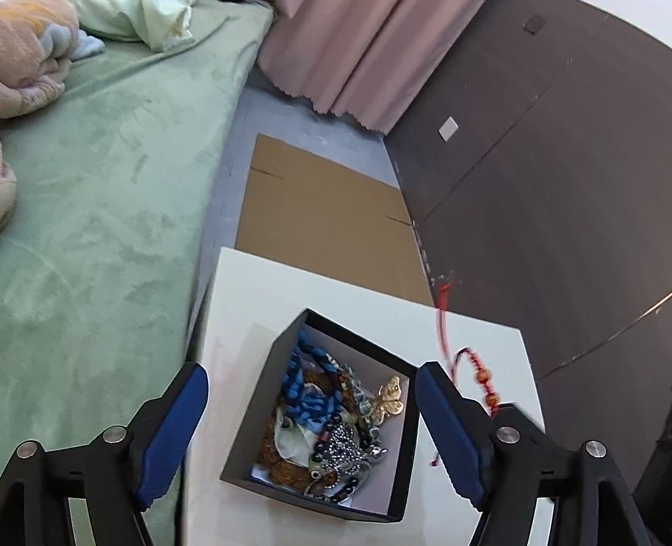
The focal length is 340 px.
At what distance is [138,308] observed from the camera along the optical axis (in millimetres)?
210

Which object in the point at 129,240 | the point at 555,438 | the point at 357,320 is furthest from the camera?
the point at 555,438

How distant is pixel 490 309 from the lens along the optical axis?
0.898 m

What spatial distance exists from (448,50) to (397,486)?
172.1 centimetres

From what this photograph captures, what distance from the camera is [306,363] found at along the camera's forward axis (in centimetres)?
23.6

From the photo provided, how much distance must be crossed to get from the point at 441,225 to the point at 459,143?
0.338 m

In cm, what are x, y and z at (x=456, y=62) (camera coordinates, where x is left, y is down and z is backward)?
(-57.0, -95.5, -124.6)

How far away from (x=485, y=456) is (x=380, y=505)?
15.3cm

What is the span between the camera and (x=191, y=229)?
280 mm

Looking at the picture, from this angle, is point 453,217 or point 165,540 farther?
point 453,217

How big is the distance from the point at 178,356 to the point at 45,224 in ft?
0.524

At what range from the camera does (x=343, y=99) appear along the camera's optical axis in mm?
1432

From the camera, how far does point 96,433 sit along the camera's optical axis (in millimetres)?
148

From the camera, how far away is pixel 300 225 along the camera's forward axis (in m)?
1.016

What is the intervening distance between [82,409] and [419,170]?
1421mm

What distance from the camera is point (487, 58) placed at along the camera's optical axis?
1064 millimetres

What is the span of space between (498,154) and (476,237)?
0.299 m

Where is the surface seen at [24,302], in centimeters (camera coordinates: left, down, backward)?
(21.5, 2.0, -15.6)

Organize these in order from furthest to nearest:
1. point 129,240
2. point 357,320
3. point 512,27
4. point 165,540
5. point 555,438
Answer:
point 512,27 > point 555,438 > point 357,320 > point 129,240 > point 165,540

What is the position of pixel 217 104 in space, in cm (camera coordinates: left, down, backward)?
(16.6, -24.4, -41.8)

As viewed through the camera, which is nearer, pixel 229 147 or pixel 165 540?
pixel 165 540

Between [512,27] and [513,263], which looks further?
[512,27]

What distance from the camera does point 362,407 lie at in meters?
0.211
